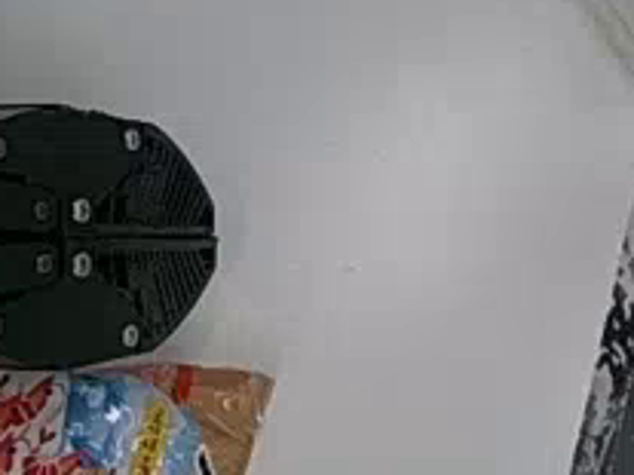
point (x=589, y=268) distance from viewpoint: 377mm
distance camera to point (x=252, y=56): 249mm
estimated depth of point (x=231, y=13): 245mm
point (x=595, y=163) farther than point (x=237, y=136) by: 142mm
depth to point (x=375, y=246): 280mm
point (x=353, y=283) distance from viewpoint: 272mm
